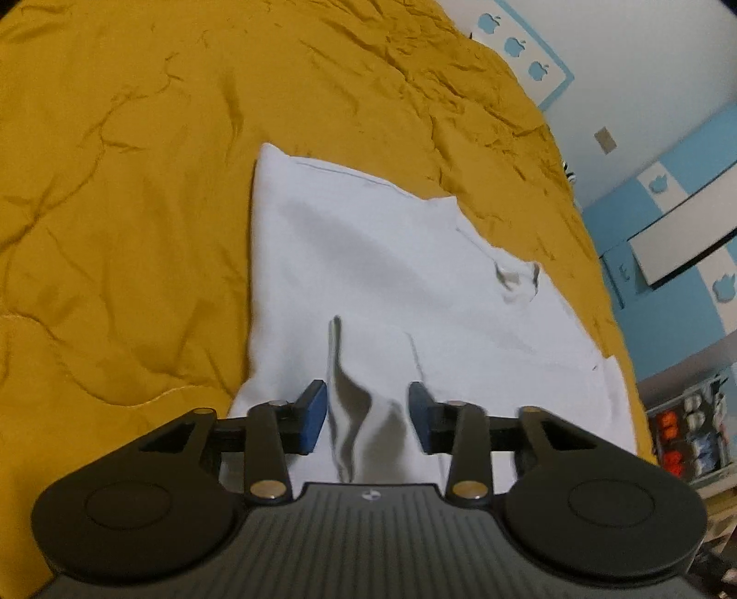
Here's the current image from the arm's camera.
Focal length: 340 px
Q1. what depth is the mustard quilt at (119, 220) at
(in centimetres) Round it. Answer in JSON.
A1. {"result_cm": 14}

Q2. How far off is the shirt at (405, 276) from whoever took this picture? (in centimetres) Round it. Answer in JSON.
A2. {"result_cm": 22}

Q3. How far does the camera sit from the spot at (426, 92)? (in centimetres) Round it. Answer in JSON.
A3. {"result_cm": 63}

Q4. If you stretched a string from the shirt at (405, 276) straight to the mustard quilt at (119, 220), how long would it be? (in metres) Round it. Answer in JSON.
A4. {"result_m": 0.17}

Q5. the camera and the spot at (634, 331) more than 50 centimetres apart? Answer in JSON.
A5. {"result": true}

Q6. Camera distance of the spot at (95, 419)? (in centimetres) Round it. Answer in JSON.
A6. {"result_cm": 10}

